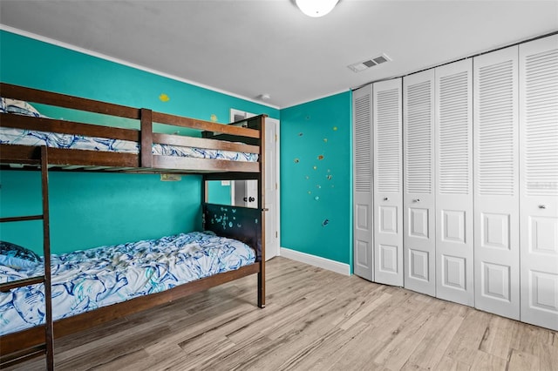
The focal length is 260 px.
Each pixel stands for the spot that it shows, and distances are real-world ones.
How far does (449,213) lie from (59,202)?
12.3ft

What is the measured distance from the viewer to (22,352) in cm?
140

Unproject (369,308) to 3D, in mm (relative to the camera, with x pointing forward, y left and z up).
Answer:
(2545, -874, -1195)

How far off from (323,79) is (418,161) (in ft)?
4.79

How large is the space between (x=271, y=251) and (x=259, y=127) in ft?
7.63

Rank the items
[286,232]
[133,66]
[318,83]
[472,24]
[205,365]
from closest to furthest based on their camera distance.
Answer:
1. [205,365]
2. [472,24]
3. [133,66]
4. [318,83]
5. [286,232]

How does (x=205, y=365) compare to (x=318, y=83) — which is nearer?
(x=205, y=365)

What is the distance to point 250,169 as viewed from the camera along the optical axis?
2.50 metres

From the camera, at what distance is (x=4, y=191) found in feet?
6.97

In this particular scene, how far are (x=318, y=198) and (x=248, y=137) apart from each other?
1.60 meters

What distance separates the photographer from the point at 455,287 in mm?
2666

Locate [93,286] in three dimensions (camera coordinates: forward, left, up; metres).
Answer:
(1.62, 1.14, -0.62)

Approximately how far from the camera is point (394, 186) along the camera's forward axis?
3.10 metres

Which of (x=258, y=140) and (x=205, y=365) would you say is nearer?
(x=205, y=365)

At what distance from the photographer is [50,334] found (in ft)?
4.60

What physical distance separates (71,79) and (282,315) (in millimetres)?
2906

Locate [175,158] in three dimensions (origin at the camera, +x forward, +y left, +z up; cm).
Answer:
(202, 79, 20)

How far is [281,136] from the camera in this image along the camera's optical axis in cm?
439

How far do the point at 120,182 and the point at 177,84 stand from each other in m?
1.30

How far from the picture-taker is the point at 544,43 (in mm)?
2207

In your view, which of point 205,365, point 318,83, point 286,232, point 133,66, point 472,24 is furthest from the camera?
point 286,232

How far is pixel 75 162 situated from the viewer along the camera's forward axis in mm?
1615

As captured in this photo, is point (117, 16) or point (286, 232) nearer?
point (117, 16)
